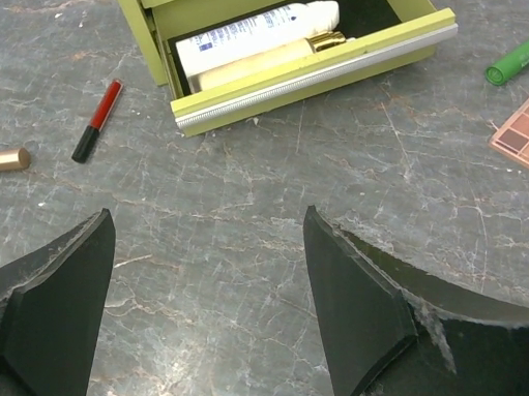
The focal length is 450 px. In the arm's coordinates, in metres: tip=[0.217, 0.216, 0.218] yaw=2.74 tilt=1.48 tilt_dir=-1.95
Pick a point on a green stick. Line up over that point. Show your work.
Green stick: pixel (521, 55)
Going straight down, the gripper lands at: (273, 350)
Offset right in the picture ~ 0.236 m
Offset up in the picture ~ 0.228 m
Picture right, in the arm's axes = (cos(yaw), sin(yaw)) = (cos(2.74), sin(2.74)) = (-0.920, 0.391)
Picture up, in the arm's axes = (-sin(yaw), cos(yaw)) = (-0.391, -0.920)
Move = offset right * picture right + offset up * picture up = 0.236 * (-0.920, 0.391) + 0.228 * (-0.391, -0.920) = (-0.306, -0.117) m
Target = tip + move = (0.217, 0.216) + (-0.306, -0.117) = (-0.089, 0.099) m
Length of the move = sqrt((-0.306)**2 + (-0.117)**2) = 0.328 m
Lined up to begin with (within 0.02 m)? 0.328 >= 0.02, so no
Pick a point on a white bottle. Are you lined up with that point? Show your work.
White bottle: pixel (258, 29)
Going straight down, the gripper lands at: (273, 350)
Offset right in the picture ~ 0.013 m (measured parallel to the ground, though from here the point appears left of the landing spot)
Offset up in the picture ~ 0.265 m
Picture right, in the arm's axes = (cos(yaw), sin(yaw)) = (cos(2.74), sin(2.74)) = (-0.920, 0.391)
Picture up, in the arm's axes = (-sin(yaw), cos(yaw)) = (-0.391, -0.920)
Move = offset right * picture right + offset up * picture up = 0.013 * (-0.920, 0.391) + 0.265 * (-0.391, -0.920) = (-0.116, -0.239) m
Target = tip + move = (0.217, 0.216) + (-0.116, -0.239) = (0.101, -0.023) m
Length of the move = sqrt((-0.116)**2 + (-0.239)**2) = 0.266 m
Lined up (within 0.02 m)? 0.266 >= 0.02, so no
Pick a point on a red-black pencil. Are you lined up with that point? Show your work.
Red-black pencil: pixel (97, 120)
Going straight down, the gripper lands at: (273, 350)
Offset right in the picture ~ -0.161 m
Offset up in the picture ~ 0.229 m
Picture right, in the arm's axes = (cos(yaw), sin(yaw)) = (cos(2.74), sin(2.74)) = (-0.920, 0.391)
Picture up, in the arm's axes = (-sin(yaw), cos(yaw)) = (-0.391, -0.920)
Move = offset right * picture right + offset up * picture up = -0.161 * (-0.920, 0.391) + 0.229 * (-0.391, -0.920) = (0.059, -0.274) m
Target = tip + move = (0.217, 0.216) + (0.059, -0.274) = (0.276, -0.058) m
Length of the move = sqrt(0.059**2 + (-0.274)**2) = 0.280 m
Lined up (within 0.02 m)? 0.280 >= 0.02, so no
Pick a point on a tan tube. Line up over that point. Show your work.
Tan tube: pixel (263, 63)
Going straight down, the gripper lands at: (273, 350)
Offset right in the picture ~ 0.015 m (measured parallel to the ground, though from here the point appears left of the landing spot)
Offset up in the picture ~ 0.229 m
Picture right, in the arm's axes = (cos(yaw), sin(yaw)) = (cos(2.74), sin(2.74)) = (-0.920, 0.391)
Picture up, in the arm's axes = (-sin(yaw), cos(yaw)) = (-0.391, -0.920)
Move = offset right * picture right + offset up * picture up = 0.015 * (-0.920, 0.391) + 0.229 * (-0.391, -0.920) = (-0.103, -0.205) m
Target = tip + move = (0.217, 0.216) + (-0.103, -0.205) = (0.114, 0.011) m
Length of the move = sqrt((-0.103)**2 + (-0.205)**2) = 0.229 m
Lined up to begin with (within 0.02 m)? 0.229 >= 0.02, so no
